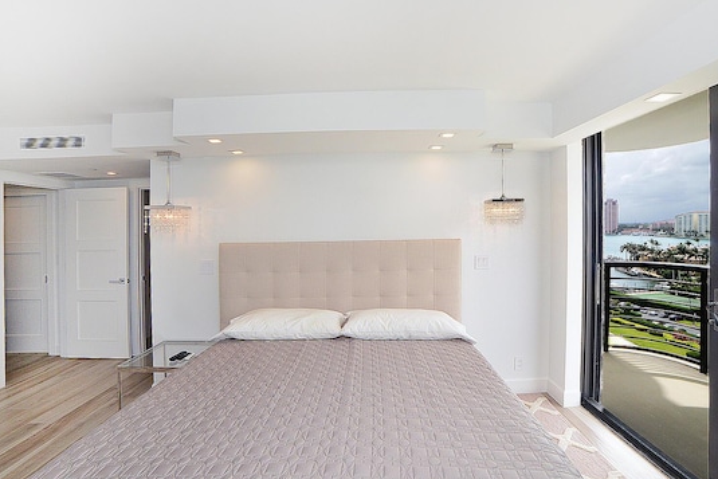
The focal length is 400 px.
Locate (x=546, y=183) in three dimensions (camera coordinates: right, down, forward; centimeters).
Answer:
(164, -49, 336)

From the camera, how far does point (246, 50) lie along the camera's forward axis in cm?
212

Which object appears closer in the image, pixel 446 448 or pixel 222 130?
pixel 446 448

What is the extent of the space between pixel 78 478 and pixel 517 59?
105 inches

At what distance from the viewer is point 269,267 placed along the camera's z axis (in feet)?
11.3

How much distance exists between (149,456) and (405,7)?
198cm

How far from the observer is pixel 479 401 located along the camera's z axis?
5.66 ft

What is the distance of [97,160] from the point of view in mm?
3691

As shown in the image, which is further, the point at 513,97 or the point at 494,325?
the point at 494,325

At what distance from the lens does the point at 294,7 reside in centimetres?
170

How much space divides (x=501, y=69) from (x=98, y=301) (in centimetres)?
480

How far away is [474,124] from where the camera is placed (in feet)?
8.78

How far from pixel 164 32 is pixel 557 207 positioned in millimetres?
2956

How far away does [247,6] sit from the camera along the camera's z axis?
1.70m

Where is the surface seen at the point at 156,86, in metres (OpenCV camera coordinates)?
(-1.28, -0.98, 2.66)

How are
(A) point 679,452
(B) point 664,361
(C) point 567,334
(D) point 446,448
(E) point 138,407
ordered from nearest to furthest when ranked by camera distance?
(D) point 446,448 < (E) point 138,407 < (A) point 679,452 < (C) point 567,334 < (B) point 664,361

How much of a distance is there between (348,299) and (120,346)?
299 cm

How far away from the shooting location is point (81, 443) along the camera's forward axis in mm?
1559

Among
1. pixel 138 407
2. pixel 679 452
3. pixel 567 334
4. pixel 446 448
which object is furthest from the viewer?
pixel 567 334

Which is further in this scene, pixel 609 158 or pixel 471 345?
pixel 609 158

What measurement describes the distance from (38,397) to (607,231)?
528cm

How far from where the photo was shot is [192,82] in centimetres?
258

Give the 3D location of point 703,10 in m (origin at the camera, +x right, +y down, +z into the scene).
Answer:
(1.44, -0.96, 1.57)
